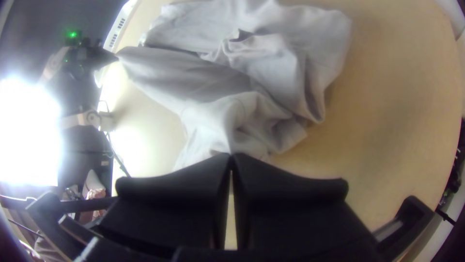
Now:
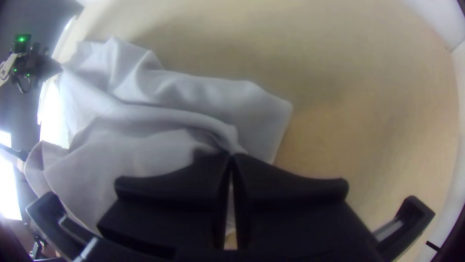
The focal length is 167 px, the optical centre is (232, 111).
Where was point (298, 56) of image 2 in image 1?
[349, 8]
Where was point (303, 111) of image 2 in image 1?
[356, 30]
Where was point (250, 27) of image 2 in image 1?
out of view
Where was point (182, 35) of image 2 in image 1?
out of view
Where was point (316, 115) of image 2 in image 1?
[362, 33]
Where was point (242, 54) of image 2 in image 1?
[323, 6]
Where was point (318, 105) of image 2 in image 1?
[362, 29]
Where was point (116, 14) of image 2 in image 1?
out of view
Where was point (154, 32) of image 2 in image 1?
out of view
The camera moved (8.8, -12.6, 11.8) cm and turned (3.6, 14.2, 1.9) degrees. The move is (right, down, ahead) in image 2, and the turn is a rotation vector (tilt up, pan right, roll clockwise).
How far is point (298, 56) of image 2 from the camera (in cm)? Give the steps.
Same point in image 1: (349, 8)
Lens distortion: too large to triangulate
Estimated depth ≈ 13.9 cm
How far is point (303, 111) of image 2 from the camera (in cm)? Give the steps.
Same point in image 1: (356, 30)
Lens distortion: too large to triangulate
Estimated depth ≈ 13.0 cm
